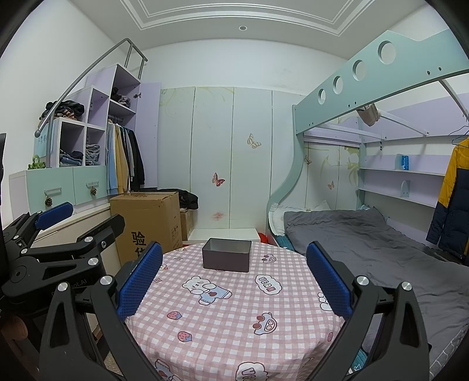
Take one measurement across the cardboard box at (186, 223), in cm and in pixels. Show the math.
True size ≈ 26.3 cm
Edge pixels: (186, 209), (187, 240)
Size in the image = √((187 − 186)² + (240 − 209)²) = 31 px
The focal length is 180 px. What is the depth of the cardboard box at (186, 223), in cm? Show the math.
Distance from the camera = focal length × true size / size in the image = 180 × 26.3 / 31 = 152.7 cm
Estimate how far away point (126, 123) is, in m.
1.53
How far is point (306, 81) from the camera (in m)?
1.67
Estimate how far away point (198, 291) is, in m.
0.40
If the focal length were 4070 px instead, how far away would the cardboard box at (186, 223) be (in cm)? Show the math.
Distance from the camera = focal length × true size / size in the image = 4070 × 26.3 / 31 = 3452.9 cm
